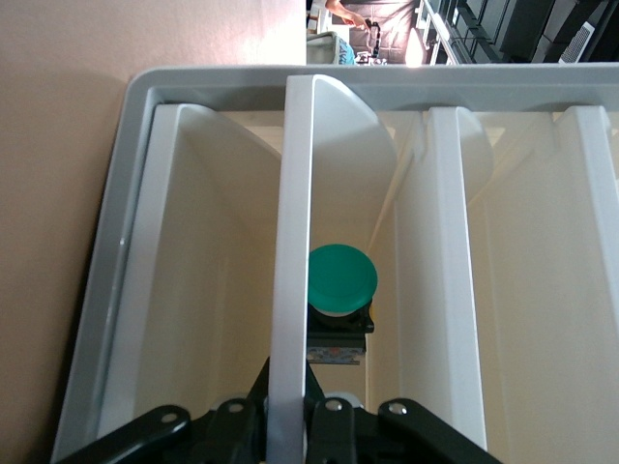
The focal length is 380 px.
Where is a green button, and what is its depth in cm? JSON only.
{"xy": [342, 275], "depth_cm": 19.2}
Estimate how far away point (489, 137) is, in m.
0.211
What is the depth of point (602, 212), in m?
0.159
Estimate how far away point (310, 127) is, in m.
0.160
